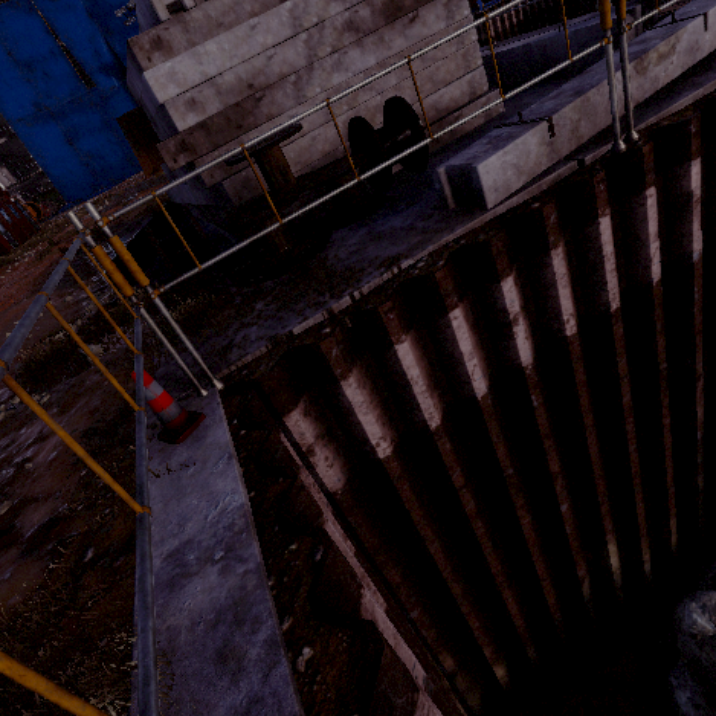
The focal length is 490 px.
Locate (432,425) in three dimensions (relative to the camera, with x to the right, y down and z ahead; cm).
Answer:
(64, 59, 415)

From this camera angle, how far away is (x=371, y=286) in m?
3.95

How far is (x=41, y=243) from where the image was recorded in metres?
24.5

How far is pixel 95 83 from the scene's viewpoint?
48976 millimetres

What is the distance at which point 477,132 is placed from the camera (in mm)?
6550

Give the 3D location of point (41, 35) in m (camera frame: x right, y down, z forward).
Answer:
(-29.03, -29.30, 46.67)

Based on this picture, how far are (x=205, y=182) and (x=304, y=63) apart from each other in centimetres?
174

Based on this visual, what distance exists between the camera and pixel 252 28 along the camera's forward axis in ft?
17.8

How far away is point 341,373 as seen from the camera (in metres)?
3.63

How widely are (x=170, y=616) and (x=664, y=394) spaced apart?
5.31 m

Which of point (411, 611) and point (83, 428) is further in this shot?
point (411, 611)

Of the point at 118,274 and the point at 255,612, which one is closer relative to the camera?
the point at 255,612

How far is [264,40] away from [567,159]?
348cm

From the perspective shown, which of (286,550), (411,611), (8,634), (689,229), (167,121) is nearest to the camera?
(286,550)

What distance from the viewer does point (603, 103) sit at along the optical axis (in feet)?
15.1

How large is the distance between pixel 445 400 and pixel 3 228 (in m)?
31.4

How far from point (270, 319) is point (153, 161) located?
2037cm

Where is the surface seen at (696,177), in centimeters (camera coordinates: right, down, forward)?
(290, -152, 433)

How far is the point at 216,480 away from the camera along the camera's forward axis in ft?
8.56

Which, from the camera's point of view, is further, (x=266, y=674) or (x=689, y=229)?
(x=689, y=229)

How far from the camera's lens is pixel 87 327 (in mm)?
6331

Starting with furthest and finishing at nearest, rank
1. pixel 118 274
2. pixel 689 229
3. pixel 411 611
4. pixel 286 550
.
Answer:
pixel 411 611 > pixel 689 229 > pixel 118 274 > pixel 286 550

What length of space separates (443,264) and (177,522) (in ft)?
8.28
